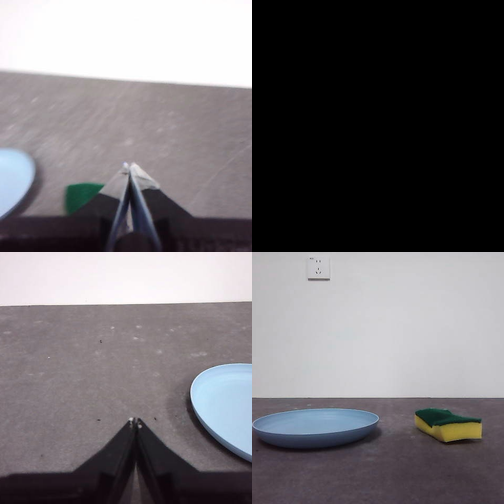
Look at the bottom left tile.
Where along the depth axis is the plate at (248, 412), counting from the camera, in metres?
approx. 0.310 m

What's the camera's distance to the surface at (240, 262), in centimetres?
approx. 71.3 cm

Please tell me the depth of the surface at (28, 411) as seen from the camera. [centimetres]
approx. 32.3 cm

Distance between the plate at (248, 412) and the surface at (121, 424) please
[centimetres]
approx. 16.9 cm

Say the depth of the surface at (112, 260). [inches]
approx. 27.1 in

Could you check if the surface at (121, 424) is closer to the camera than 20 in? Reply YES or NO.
YES

